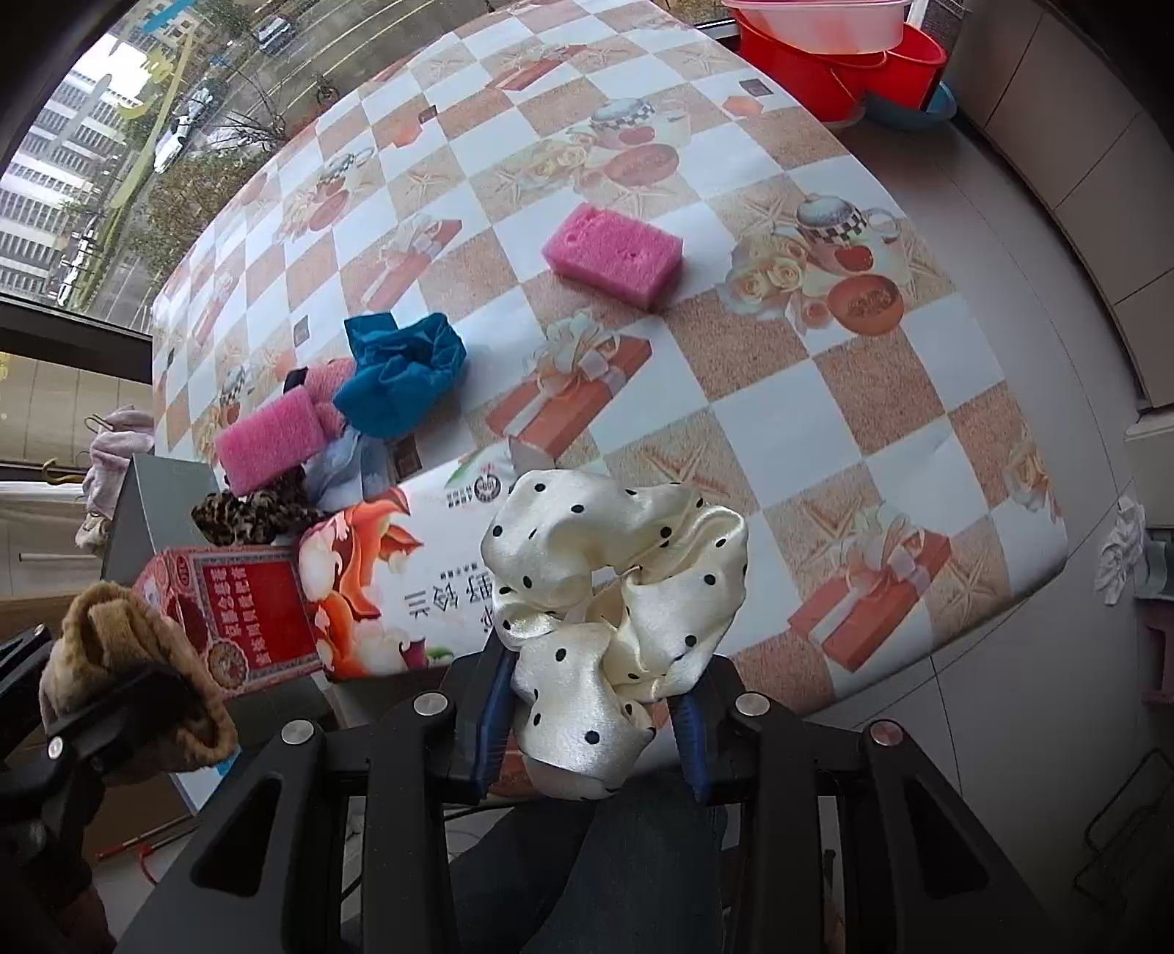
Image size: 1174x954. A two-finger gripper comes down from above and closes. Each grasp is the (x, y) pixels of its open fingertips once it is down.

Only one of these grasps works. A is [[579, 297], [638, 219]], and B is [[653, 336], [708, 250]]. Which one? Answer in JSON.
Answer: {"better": "A", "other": "slips"}

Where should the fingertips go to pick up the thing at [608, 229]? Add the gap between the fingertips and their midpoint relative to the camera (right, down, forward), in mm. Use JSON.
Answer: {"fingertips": [[586, 302], [643, 219]], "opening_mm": 69, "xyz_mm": [15, -147, 245]}

